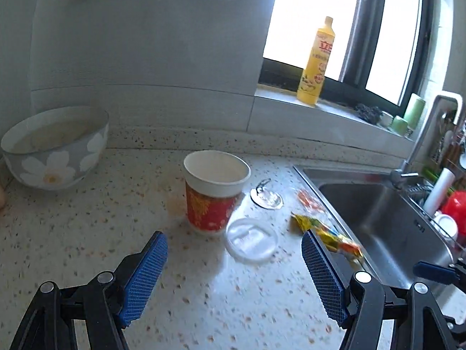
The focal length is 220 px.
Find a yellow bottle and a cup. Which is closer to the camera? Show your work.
Yellow bottle: pixel (310, 88), depth ≈ 47.8 cm
Cup: pixel (223, 191), depth ≈ 21.9 cm
Depths: 21.9 < 47.8
Closer: cup
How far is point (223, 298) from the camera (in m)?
0.198
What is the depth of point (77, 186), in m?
0.282
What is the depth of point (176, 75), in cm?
36.6
